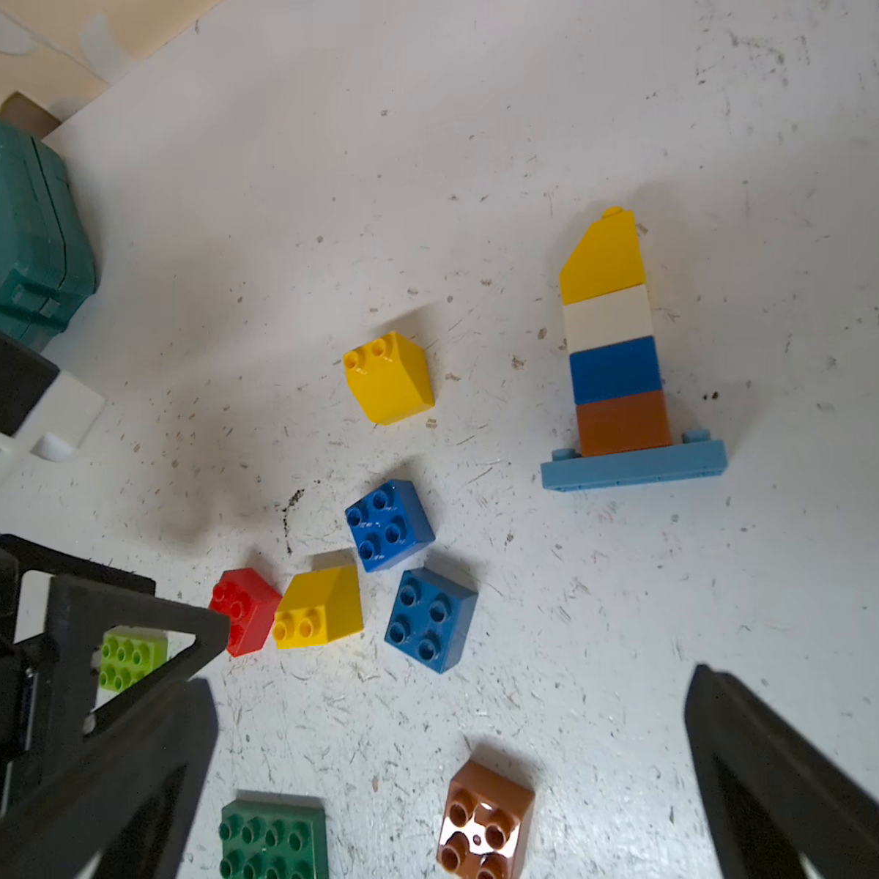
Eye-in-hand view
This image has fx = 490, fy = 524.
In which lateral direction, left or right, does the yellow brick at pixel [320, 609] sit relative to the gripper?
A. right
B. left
B.
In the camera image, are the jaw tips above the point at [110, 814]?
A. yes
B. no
A.
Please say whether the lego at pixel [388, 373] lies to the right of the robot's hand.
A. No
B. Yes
A.
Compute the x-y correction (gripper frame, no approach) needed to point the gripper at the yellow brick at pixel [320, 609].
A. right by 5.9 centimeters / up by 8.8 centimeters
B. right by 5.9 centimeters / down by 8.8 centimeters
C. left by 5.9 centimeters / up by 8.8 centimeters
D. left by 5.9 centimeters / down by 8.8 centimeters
D.
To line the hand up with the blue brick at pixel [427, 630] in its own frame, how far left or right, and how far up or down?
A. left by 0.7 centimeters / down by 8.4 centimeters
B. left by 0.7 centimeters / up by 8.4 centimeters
A.
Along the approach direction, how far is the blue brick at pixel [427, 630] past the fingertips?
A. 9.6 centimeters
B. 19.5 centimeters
A.
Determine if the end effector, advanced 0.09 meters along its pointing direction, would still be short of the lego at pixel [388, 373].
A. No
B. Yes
B.
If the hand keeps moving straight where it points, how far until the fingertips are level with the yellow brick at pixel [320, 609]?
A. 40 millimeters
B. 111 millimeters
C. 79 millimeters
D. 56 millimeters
B.
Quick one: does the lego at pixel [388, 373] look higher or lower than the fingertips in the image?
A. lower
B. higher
B.
